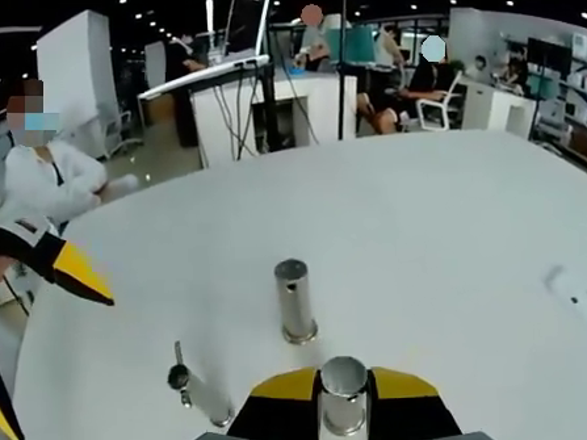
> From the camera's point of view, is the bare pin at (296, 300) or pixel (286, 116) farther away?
Pixel (286, 116) is the farther one.
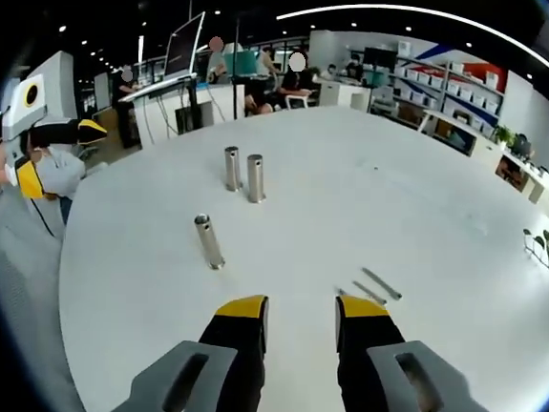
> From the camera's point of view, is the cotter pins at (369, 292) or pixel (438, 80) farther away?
Pixel (438, 80) is the farther one.
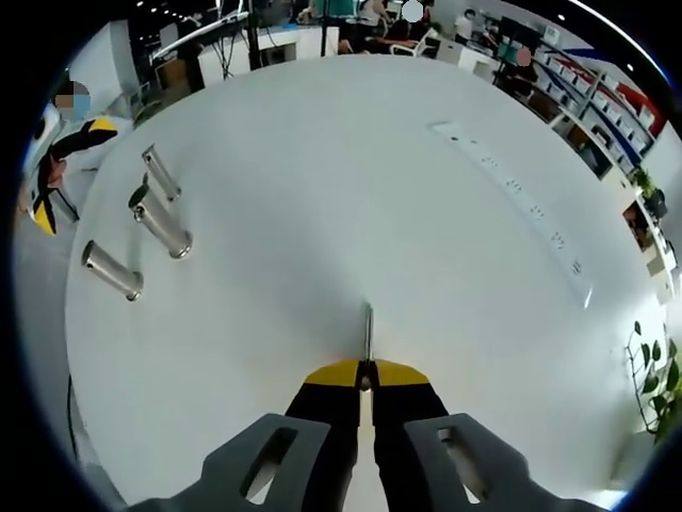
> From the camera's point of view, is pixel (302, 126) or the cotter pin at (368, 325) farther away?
Pixel (302, 126) is the farther one.
